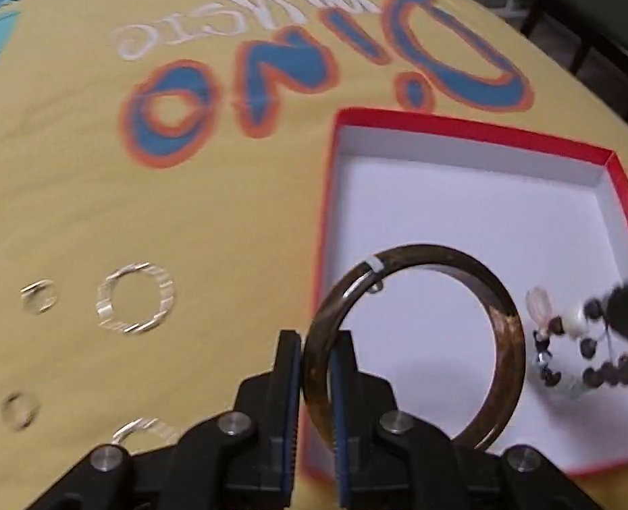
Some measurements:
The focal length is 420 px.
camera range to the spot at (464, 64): 33cm
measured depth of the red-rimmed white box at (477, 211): 25cm
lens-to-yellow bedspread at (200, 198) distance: 25cm
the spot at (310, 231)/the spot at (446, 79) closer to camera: the spot at (310, 231)
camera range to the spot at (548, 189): 26cm
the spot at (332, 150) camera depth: 23cm
